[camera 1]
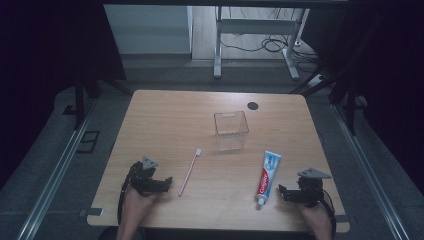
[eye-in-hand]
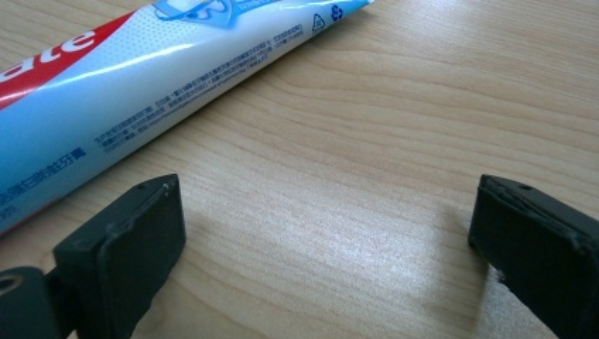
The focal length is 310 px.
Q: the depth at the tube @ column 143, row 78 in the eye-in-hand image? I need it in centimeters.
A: 9.5
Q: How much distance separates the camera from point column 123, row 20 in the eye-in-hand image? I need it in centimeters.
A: 10.1
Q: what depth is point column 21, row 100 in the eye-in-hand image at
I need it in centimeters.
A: 8.3
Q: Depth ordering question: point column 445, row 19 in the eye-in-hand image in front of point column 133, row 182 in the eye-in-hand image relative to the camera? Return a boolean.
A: false
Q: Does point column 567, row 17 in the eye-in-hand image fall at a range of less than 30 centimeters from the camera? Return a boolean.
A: true
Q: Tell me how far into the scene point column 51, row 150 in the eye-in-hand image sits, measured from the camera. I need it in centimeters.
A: 8.6
